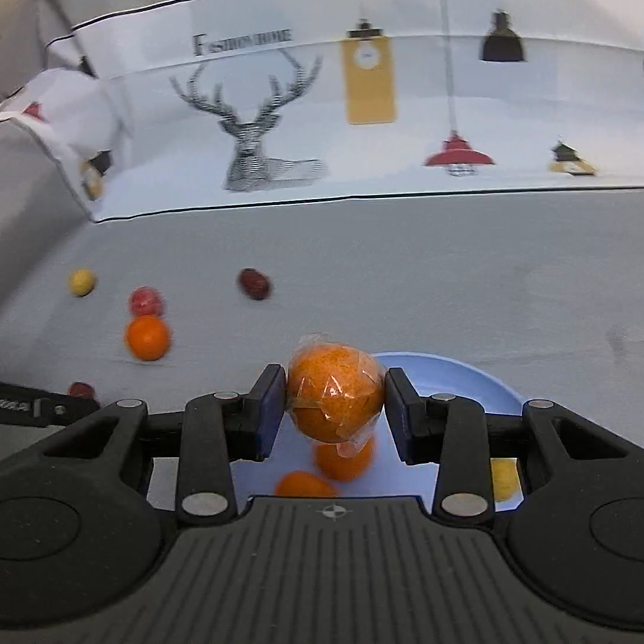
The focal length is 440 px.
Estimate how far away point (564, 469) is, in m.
0.061
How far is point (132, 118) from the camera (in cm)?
51.3
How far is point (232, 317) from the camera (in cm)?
35.6
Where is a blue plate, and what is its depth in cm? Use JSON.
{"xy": [433, 373], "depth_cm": 27.6}
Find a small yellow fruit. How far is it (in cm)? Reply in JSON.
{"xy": [82, 280], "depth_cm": 38.7}
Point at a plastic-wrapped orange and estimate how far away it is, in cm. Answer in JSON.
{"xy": [334, 382], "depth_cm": 13.3}
